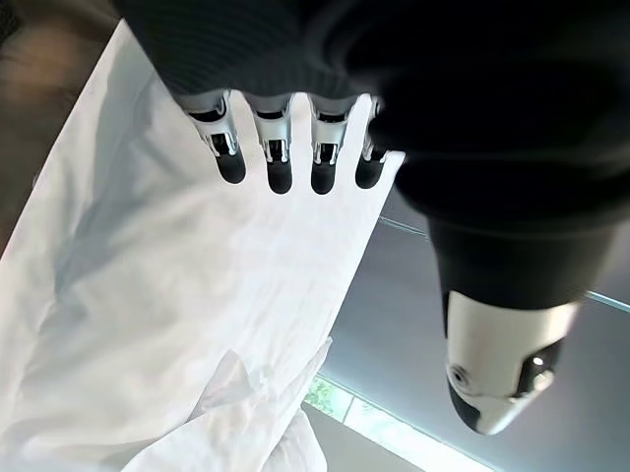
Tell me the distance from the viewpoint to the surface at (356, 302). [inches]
around 59.3 inches
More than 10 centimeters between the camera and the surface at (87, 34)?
yes
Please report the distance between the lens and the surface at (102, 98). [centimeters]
around 22.2 centimeters
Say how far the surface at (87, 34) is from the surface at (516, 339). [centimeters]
around 38.5 centimeters
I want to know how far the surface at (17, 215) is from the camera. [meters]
around 0.277 meters
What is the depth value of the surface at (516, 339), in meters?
around 0.069 meters
